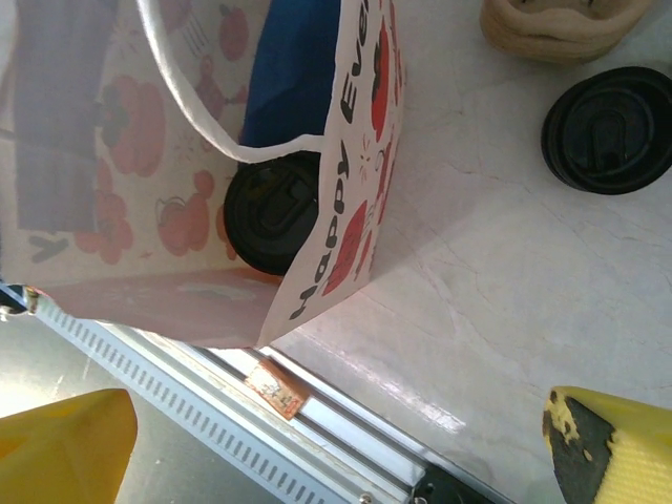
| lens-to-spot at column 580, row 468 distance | 80 mm. |
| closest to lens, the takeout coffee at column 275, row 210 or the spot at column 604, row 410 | The spot at column 604, row 410. |
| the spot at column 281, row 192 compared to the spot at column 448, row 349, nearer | The spot at column 281, row 192. |
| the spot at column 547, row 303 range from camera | 352 mm. |
